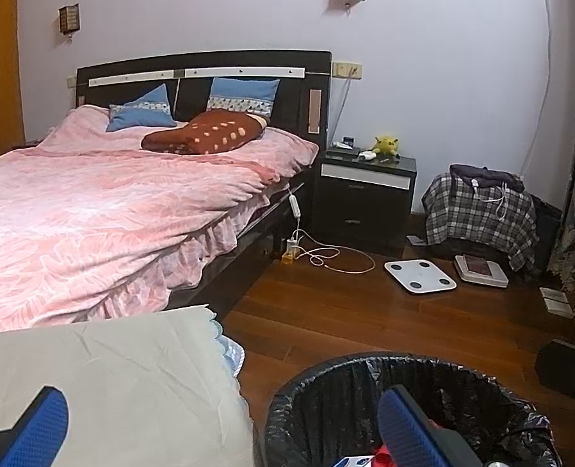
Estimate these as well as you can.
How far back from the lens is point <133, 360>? about 0.46 m
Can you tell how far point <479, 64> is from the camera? about 1.88 m
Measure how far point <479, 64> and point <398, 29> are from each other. about 0.49 m
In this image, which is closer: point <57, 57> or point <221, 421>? point <221, 421>
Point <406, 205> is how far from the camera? about 1.91 m
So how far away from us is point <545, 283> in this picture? about 1.85 m
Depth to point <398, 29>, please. about 1.96 m
